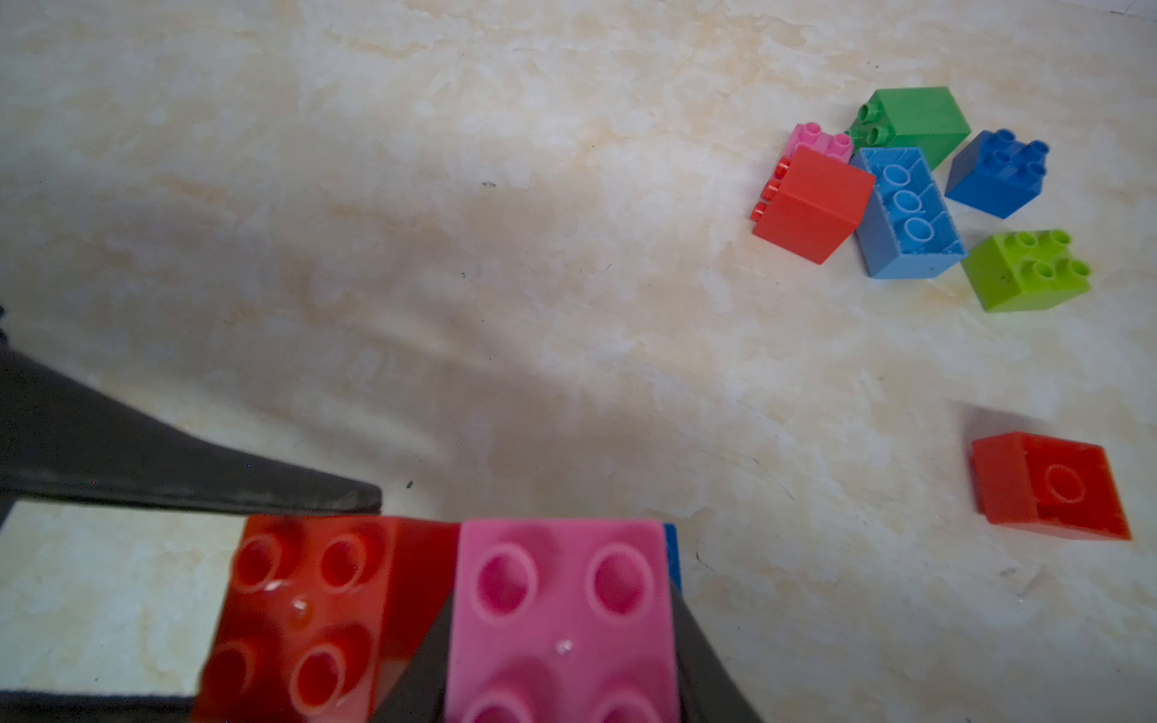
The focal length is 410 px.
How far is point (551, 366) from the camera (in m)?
0.197
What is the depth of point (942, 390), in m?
0.189
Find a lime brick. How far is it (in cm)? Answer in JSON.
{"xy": [1026, 275], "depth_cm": 18.7}
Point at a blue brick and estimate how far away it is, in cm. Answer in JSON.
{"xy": [906, 234], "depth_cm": 19.5}
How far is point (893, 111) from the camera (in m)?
0.213
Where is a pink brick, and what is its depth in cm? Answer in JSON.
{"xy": [560, 634], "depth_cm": 5.9}
